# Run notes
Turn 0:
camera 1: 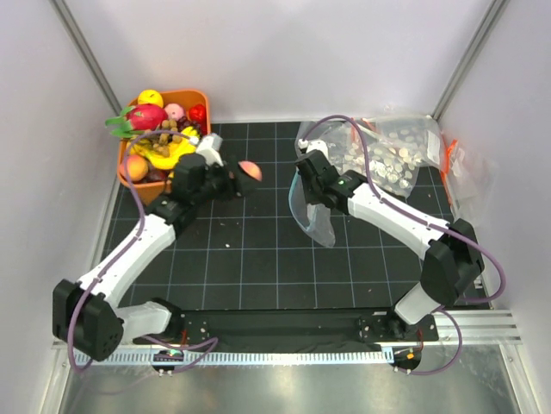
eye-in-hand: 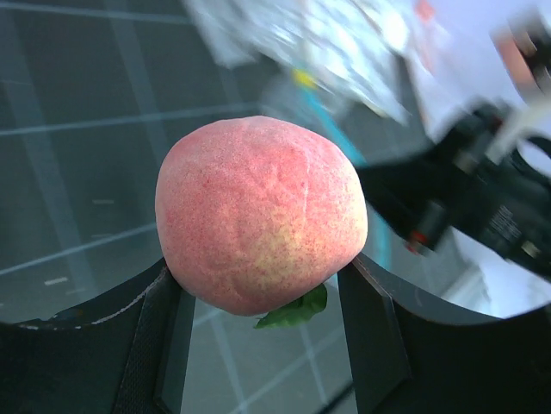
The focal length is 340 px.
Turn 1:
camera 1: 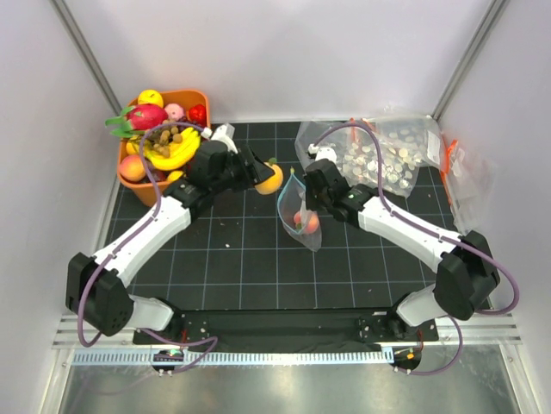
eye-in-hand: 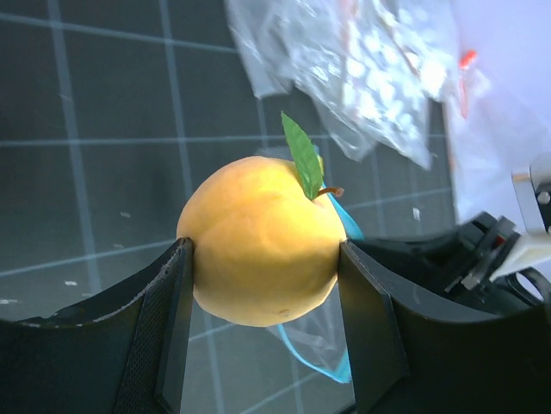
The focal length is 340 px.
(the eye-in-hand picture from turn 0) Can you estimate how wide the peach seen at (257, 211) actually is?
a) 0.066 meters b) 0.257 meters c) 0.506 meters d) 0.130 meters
a)

